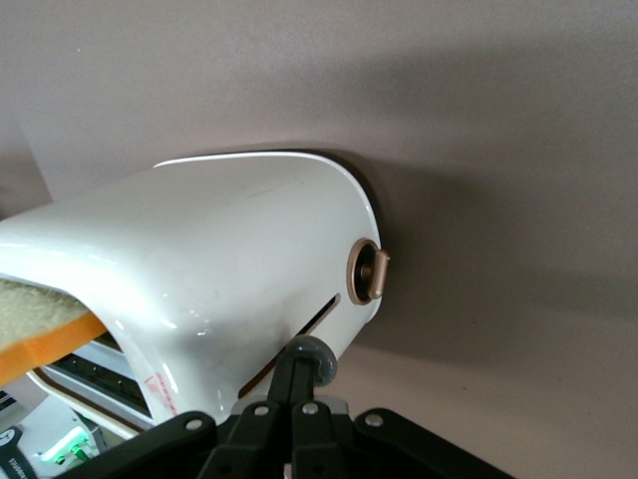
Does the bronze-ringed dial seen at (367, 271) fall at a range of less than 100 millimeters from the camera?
no

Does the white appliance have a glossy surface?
Yes, it's glossy.

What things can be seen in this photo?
A glossy white appliance with a copper-coloured knob, a spongy-looking item with an orange edge, a black gripper, and part of some equipment with a green light.

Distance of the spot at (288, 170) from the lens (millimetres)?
227 millimeters

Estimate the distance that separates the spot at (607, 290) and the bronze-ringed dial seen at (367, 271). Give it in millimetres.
130 millimeters

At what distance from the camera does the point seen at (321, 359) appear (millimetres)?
153 millimeters

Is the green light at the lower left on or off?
On

